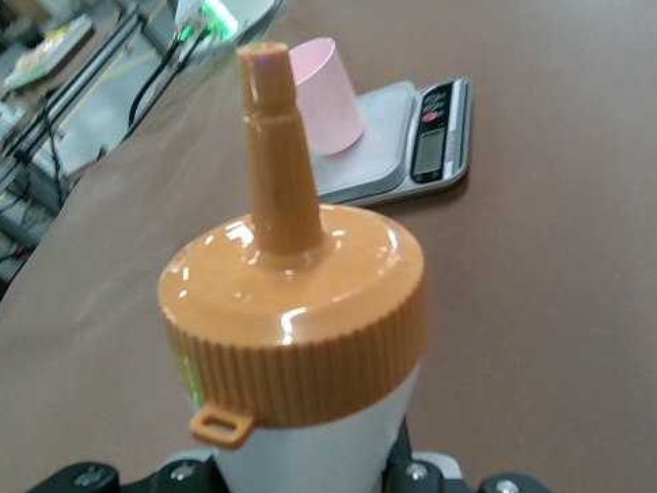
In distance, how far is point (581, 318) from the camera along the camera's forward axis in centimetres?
30.8

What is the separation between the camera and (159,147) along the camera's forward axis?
33.09 inches

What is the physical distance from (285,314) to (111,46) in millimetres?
1974

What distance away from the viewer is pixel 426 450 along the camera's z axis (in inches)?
12.13

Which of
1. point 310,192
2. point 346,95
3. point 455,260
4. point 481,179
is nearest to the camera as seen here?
point 310,192

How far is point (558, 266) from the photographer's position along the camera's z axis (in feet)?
1.111

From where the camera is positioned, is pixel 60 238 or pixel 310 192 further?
pixel 60 238

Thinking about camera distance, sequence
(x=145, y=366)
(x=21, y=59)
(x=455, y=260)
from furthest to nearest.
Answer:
(x=21, y=59)
(x=145, y=366)
(x=455, y=260)

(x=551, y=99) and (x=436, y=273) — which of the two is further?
(x=551, y=99)

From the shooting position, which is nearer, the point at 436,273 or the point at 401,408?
the point at 401,408

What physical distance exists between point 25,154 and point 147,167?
2.782 ft

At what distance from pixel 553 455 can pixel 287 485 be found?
0.226m

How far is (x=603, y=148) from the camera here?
382 mm

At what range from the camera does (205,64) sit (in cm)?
99.9

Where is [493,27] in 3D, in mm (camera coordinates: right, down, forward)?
(185, -245, 572)

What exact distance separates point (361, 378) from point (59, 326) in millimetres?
642

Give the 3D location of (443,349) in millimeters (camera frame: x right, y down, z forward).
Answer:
(76, 68, 345)

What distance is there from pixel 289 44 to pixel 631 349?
0.726 metres

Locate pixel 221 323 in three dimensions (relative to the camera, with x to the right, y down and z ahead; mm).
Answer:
(-16, 11, 79)

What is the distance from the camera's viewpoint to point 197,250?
0.094 m

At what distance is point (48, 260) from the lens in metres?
0.774

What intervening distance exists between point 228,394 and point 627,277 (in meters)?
0.302

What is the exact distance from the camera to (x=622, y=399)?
26.8 centimetres
